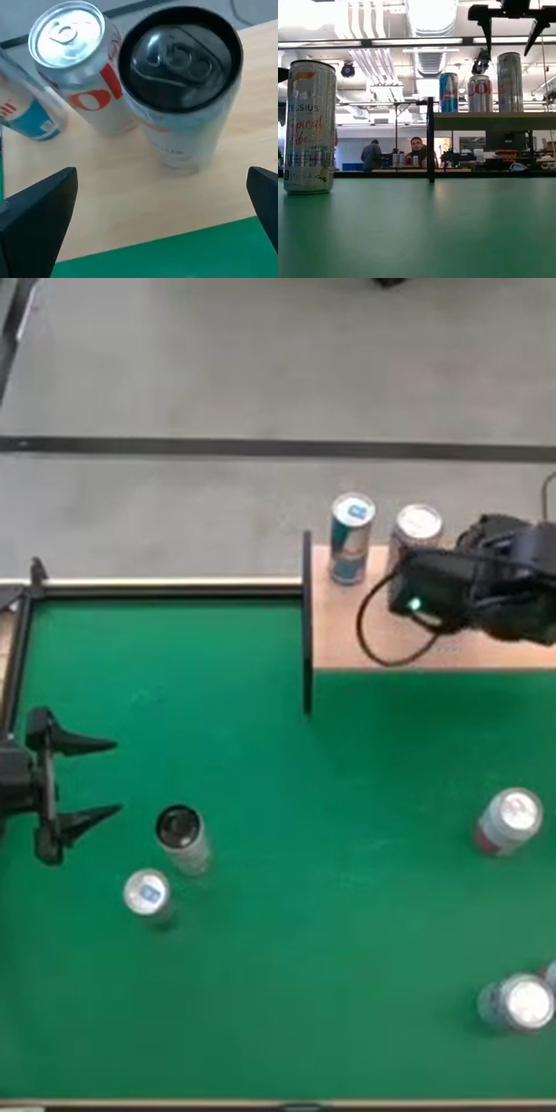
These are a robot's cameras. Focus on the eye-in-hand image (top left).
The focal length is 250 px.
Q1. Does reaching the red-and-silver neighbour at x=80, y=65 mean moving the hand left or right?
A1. left

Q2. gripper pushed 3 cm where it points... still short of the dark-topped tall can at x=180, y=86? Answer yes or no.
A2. no

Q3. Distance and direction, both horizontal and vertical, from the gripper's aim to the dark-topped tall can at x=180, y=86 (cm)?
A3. right 0.6 cm, up 3.8 cm

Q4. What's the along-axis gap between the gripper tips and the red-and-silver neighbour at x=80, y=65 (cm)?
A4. 6.9 cm

